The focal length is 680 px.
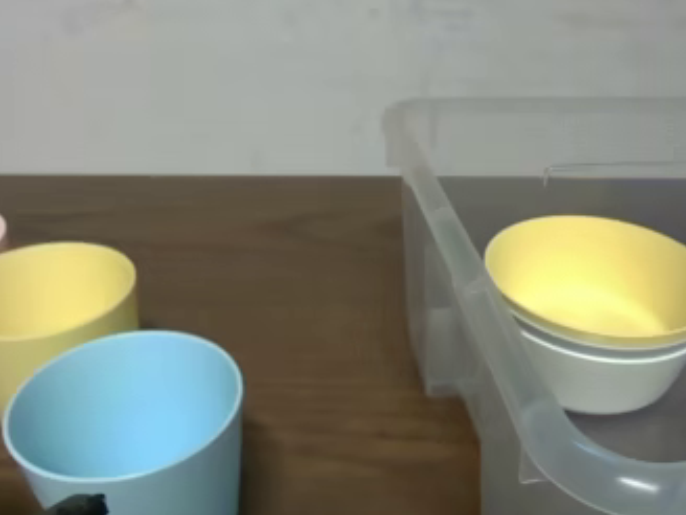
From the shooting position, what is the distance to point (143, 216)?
55.1 centimetres

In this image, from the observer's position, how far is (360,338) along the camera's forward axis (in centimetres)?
40.9

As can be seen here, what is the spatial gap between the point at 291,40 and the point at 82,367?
0.37 metres

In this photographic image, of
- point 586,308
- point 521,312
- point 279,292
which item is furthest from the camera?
point 279,292

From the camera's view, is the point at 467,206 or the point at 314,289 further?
the point at 314,289

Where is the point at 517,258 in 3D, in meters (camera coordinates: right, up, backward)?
(0.103, -0.001, -0.389)

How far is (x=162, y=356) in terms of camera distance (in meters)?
0.27

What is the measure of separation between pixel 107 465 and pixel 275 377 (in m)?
0.12

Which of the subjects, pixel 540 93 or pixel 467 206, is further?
pixel 540 93

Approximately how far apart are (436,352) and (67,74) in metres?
0.40

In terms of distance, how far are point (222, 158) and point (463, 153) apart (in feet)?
0.94

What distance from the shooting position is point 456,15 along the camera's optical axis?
1.788 ft

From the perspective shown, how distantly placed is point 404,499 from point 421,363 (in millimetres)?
83

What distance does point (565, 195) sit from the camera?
1.308 feet

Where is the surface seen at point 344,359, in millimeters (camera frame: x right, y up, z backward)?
(2, -59, -393)

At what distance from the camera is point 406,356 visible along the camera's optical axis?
394 mm

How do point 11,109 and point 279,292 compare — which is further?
point 11,109

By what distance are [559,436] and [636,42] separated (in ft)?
1.62

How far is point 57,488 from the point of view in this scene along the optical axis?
215mm

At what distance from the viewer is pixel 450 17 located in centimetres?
54.5

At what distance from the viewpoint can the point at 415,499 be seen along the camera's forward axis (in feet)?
0.99

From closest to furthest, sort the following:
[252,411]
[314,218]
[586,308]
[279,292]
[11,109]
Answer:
1. [252,411]
2. [586,308]
3. [279,292]
4. [314,218]
5. [11,109]

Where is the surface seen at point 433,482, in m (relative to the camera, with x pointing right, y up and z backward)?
(0.043, -0.105, -0.311)
